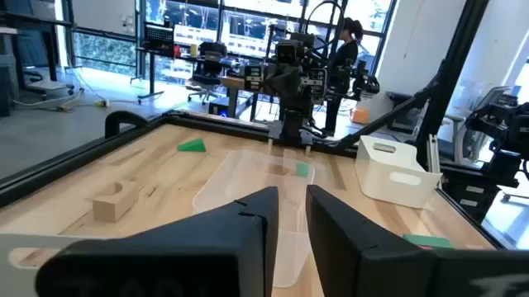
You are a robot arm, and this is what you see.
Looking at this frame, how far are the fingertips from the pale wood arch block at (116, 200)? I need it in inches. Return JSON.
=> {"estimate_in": 12.7}
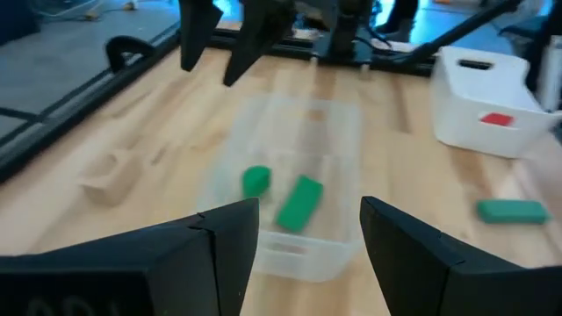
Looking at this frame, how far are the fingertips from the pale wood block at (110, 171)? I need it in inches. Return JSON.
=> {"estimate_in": 11.5}
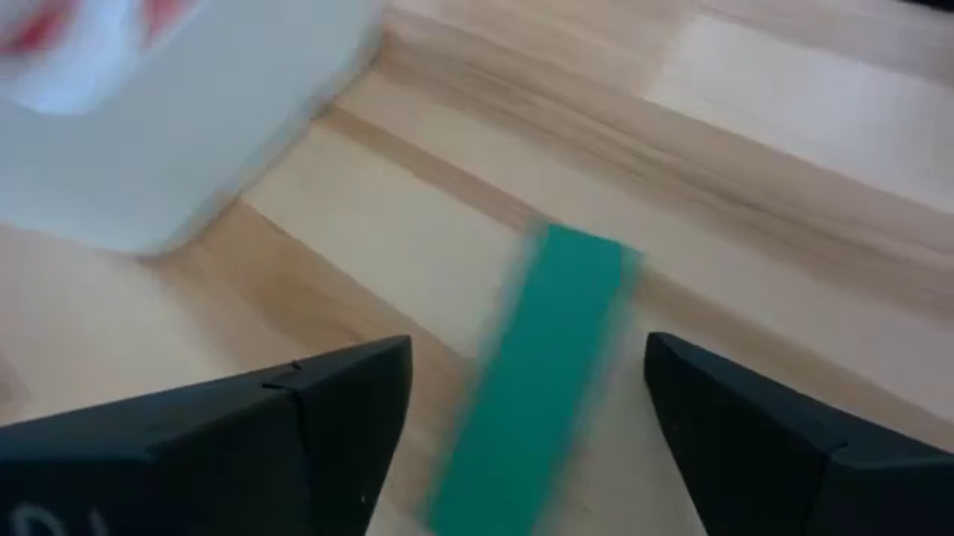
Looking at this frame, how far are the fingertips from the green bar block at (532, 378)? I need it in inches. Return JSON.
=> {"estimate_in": 0.2}
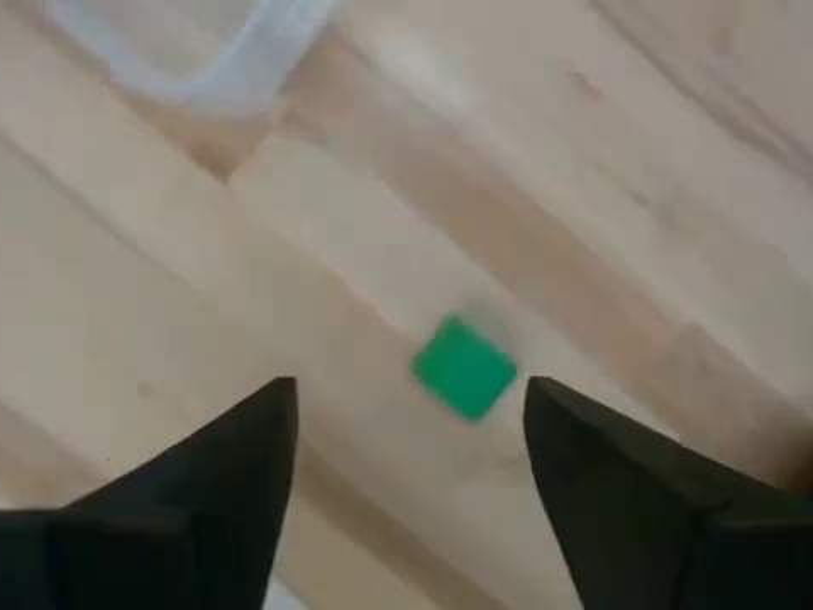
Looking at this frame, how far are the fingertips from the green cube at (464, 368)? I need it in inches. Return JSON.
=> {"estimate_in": 4.6}
